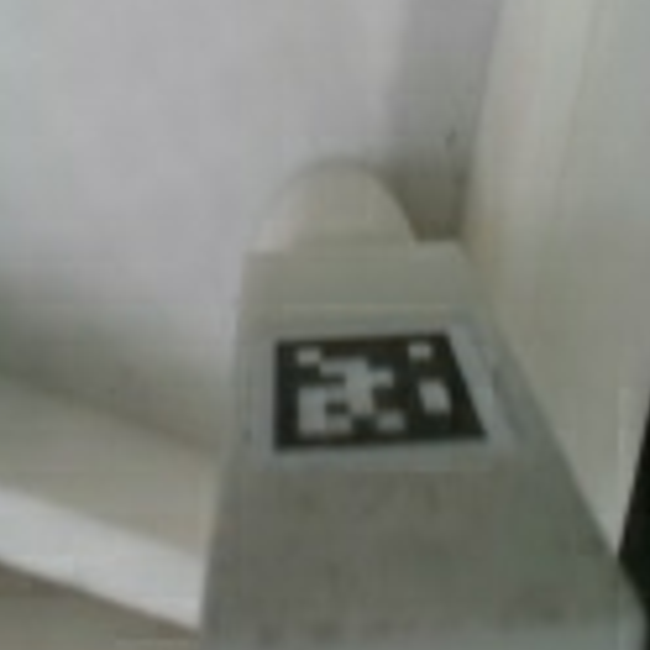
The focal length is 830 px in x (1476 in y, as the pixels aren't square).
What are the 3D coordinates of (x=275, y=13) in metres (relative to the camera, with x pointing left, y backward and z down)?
(0.008, -0.138, -0.029)

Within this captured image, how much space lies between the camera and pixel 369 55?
0.141 metres

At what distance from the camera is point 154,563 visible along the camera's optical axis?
125 mm

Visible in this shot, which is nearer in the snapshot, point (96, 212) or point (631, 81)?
point (631, 81)

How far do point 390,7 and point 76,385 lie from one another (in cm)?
6.6

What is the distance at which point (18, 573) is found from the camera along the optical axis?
13.6 centimetres

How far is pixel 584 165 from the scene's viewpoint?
0.395 ft

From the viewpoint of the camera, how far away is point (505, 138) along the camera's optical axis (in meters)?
0.128

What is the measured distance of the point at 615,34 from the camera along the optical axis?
11.7cm

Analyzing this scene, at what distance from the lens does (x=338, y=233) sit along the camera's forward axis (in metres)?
0.134

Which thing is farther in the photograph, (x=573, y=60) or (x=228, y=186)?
(x=228, y=186)

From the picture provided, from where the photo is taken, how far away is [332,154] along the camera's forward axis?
0.143 metres

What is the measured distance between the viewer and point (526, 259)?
0.123m

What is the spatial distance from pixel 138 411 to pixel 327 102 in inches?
1.77

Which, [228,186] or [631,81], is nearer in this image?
[631,81]

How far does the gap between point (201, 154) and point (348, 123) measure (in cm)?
2.5

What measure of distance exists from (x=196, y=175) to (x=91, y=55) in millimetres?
20

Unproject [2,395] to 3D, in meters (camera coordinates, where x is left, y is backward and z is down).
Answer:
(0.054, -0.139, 0.007)

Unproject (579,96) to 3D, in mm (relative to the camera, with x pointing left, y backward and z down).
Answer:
(-37, -119, -19)

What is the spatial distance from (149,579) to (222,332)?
0.100ft

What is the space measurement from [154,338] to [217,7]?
0.034 m
